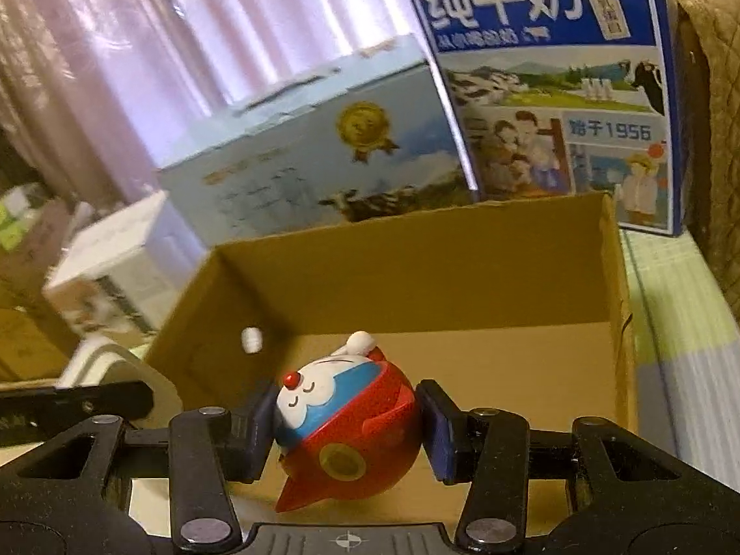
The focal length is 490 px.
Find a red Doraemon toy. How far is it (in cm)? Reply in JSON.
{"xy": [347, 412], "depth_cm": 11.1}
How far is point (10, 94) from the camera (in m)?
1.414
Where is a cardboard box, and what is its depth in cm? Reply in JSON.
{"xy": [549, 27], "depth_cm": 32.2}
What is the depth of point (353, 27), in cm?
120.1
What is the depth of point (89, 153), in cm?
153.7
